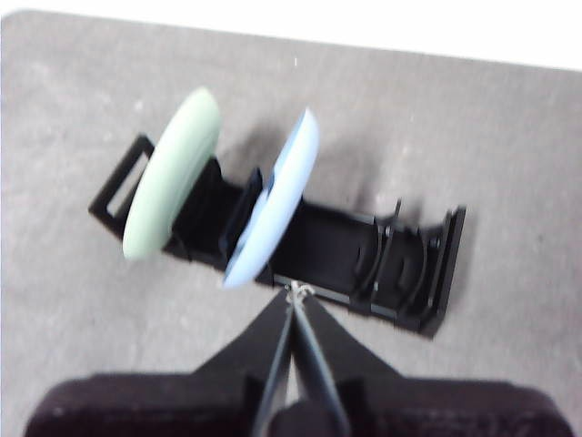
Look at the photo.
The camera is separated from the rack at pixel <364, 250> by 47.3 cm.
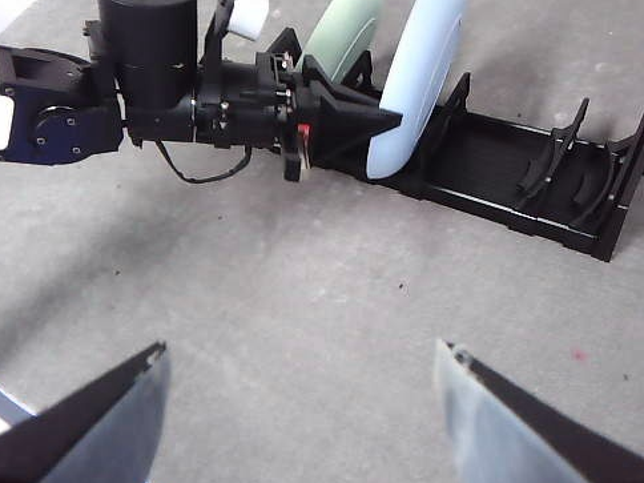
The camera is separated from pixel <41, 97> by 38.7 cm.
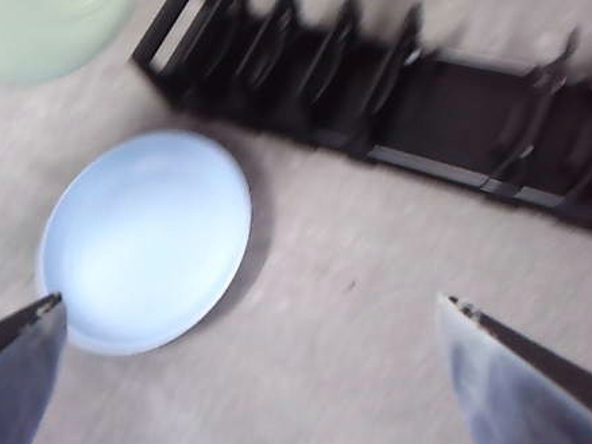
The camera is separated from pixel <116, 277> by 52.7 cm.
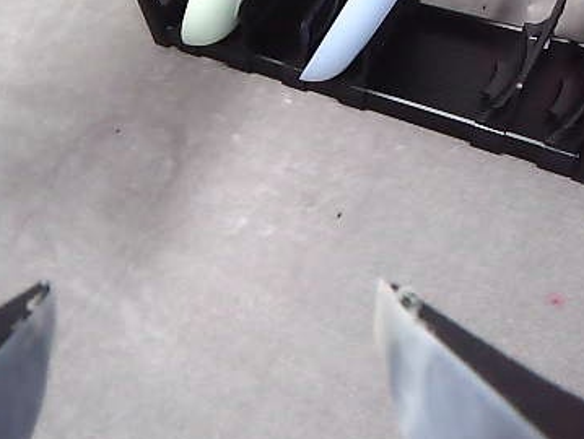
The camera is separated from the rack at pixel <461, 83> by 60.0 cm.
